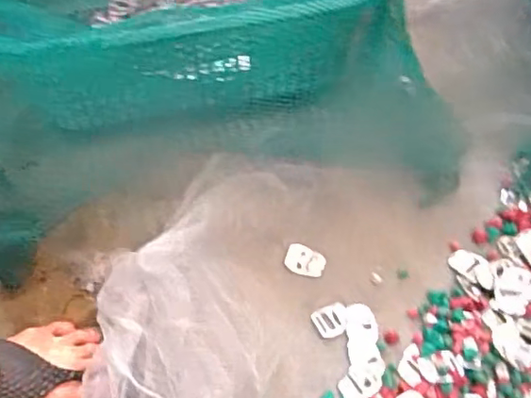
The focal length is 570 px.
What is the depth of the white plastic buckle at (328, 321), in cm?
56.7
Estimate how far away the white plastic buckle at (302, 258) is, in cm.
59.9
